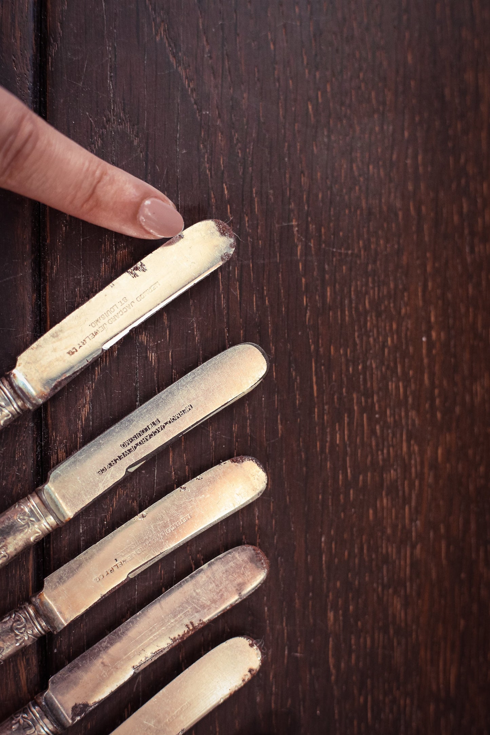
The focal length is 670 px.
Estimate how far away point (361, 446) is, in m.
0.187
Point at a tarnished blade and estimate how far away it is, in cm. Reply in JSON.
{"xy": [148, 539], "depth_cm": 17.7}
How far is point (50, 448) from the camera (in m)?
0.183
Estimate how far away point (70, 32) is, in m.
0.184
